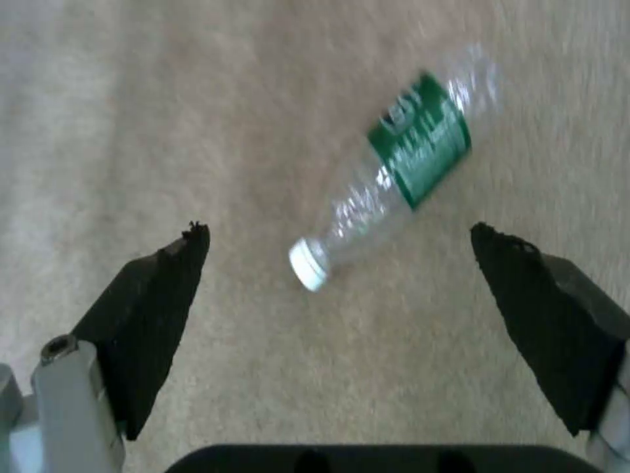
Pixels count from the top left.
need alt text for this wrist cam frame A clear plastic bottle with a green label and white cap lies on a beige-brown surface in view of a robot gripper.
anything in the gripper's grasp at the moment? No, nothing is between the fingertips being held.
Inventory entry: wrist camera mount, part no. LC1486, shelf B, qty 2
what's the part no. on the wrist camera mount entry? The part number is LC1486.
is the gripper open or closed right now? The gripper is open, with its two fingers spread wide apart.
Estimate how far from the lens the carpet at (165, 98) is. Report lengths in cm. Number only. 35.0
